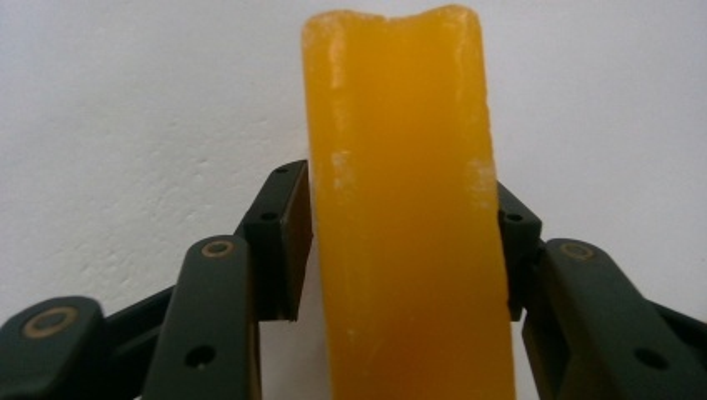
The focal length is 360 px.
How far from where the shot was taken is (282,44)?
12.4cm

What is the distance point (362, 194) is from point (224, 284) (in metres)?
0.030

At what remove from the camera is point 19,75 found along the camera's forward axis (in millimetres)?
116

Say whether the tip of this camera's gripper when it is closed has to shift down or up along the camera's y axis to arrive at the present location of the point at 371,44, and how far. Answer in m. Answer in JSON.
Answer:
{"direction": "up", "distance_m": 0.024}

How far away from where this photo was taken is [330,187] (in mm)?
69

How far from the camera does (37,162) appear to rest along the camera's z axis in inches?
4.55

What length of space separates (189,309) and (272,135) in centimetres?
7.4

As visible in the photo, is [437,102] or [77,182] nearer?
[437,102]

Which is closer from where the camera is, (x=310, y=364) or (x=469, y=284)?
(x=469, y=284)

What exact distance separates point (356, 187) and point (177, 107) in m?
0.084

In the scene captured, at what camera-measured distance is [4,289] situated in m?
0.113

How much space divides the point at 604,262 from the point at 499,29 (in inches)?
3.84

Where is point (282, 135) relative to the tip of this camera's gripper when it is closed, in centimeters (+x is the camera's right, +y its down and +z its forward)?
(-2.9, -1.7, 1.5)

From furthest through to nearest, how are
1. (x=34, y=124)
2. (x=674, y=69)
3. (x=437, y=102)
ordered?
(x=674, y=69), (x=34, y=124), (x=437, y=102)

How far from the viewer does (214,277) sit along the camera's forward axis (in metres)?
0.067

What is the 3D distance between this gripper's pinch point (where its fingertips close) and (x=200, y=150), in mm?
58

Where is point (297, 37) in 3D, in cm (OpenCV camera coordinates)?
(-1.9, -5.6, 12.5)

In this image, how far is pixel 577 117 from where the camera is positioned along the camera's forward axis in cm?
13.3

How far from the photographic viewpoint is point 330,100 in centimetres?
6.6

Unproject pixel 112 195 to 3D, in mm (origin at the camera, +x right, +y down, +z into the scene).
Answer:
(-79, -1, 117)

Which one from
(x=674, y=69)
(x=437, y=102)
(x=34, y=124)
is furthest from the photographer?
(x=674, y=69)

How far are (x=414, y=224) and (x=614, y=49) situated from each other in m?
0.125

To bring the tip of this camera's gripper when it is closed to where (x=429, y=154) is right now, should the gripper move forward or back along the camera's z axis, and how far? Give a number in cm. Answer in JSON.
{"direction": "back", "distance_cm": 3.9}

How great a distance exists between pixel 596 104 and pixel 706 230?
0.063 metres

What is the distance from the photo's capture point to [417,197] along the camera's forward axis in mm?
69

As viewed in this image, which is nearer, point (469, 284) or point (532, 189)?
point (469, 284)

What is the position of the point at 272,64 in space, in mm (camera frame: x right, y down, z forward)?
(-28, -47, 124)
